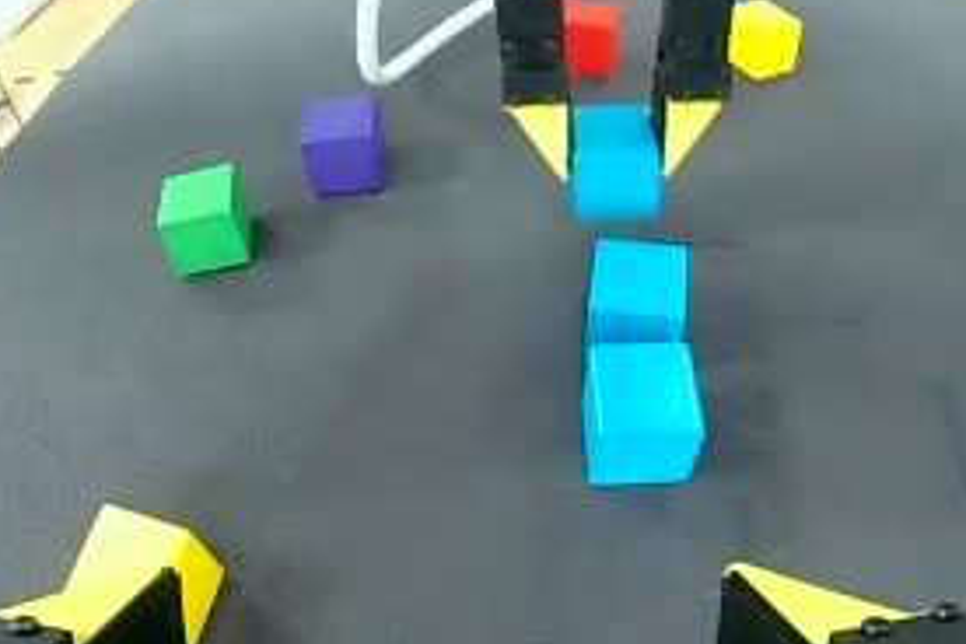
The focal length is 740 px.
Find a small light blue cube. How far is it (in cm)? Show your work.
Pixel: (614, 141)
Edge pixels: (572, 164), (659, 164)
Size in the image = 659 - 572 = 87 px
Actual size ≈ 3.0 cm
Distance from the camera = focal length × actual size / size in the image = 740 × 3.0 / 87 = 25.5 cm
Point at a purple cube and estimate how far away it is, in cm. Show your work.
Pixel: (341, 131)
Edge pixels: (337, 101), (348, 195)
Size in the image = √((348 - 337)² + (195 - 101)²) = 95 px
Actual size ≈ 4.0 cm
Distance from the camera = focal length × actual size / size in the image = 740 × 4.0 / 95 = 31.2 cm
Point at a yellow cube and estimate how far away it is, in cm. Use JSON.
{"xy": [761, 43], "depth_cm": 33.8}
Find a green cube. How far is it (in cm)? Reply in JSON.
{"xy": [201, 204], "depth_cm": 26.6}
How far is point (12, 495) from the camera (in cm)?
21.8
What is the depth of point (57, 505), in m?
0.216
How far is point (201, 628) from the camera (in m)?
0.187
